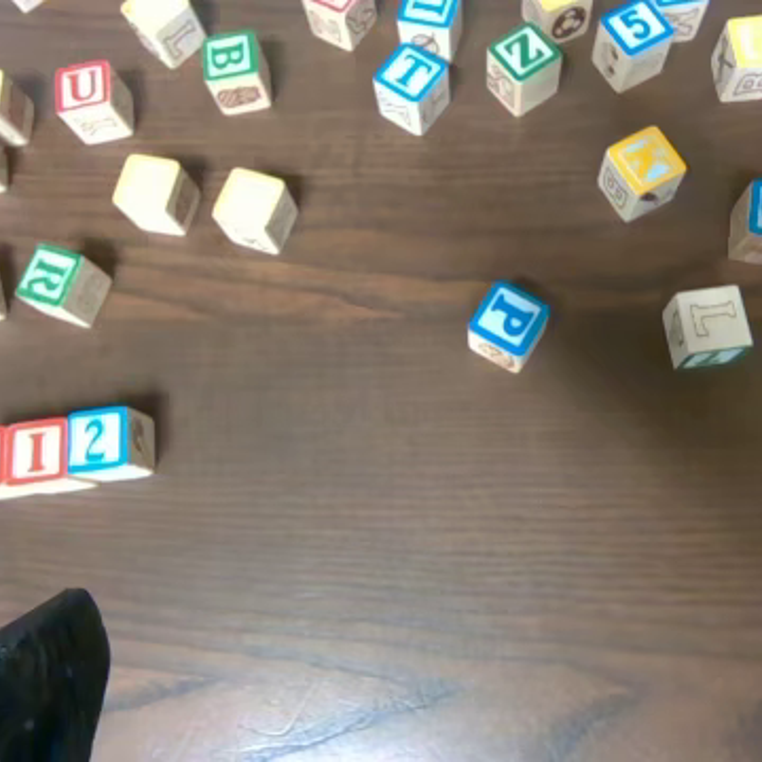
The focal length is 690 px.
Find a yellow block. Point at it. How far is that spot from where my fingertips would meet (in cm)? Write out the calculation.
Where the fingertips would meet: at (431, 630), depth ≈ 9.5 cm
Yellow block: at (644, 157), depth ≈ 34.2 cm
Ahead = object depth - fingertip depth = 34.2 - 9.5 = 24.7 cm
Right of the fingertips ≈ 10.6 cm
Down from the fingertips ≈ -14.5 cm
Straight-line distance = √(ahead² + right² + down²) = √(24.7² + 10.6² + (-14.5)²) = 30.5 cm
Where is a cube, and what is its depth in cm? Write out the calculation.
Location: (705, 314)
Opposite edges: (668, 335), (745, 320)
Apparent span = √((745 - 668)² + (335 - 320)²) = 78 px
Real span ≈ 3.4 cm
Distance = focal length × real span / apparent span = 690 × 3.4 / 78 = 30.1 cm
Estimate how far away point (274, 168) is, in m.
0.390
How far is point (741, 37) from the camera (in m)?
0.356
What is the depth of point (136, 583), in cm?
33.5
